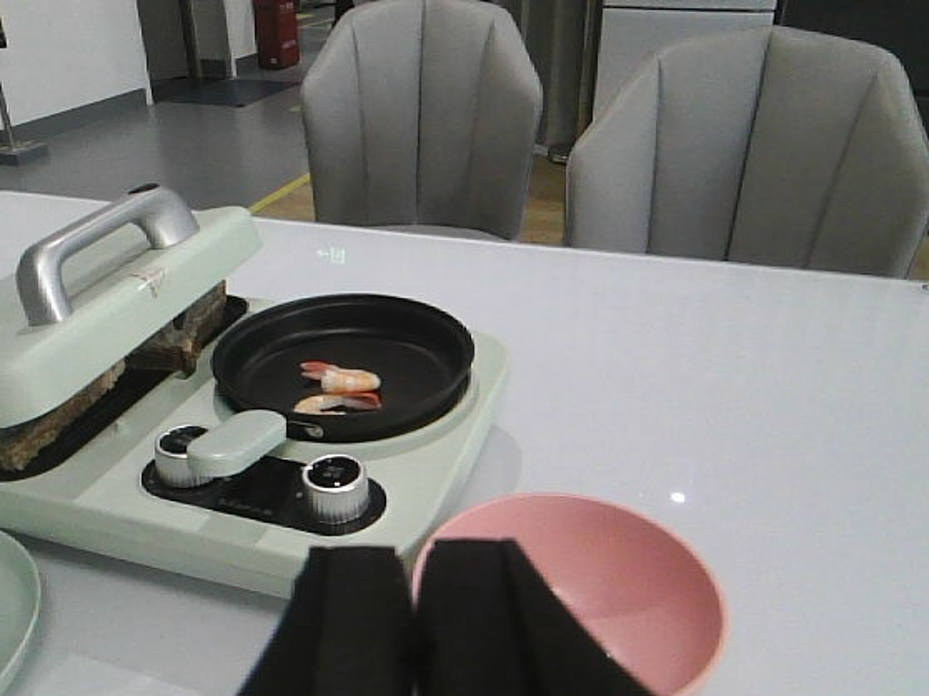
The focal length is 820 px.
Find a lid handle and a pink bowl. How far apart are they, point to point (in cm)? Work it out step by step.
Lid handle: at (157, 212), depth: about 50.7 cm
Pink bowl: at (638, 590), depth: about 40.0 cm
Offset across the image: about 33.5 cm
Depth offset = 50.7 - 40.0 = 10.7 cm
Distance = sqrt(offset across the image^2 + depth offset^2) = sqrt(33.5^2 + 10.7^2) = 35.2 cm
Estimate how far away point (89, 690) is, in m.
0.388
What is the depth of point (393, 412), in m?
0.455
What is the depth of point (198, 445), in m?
0.386
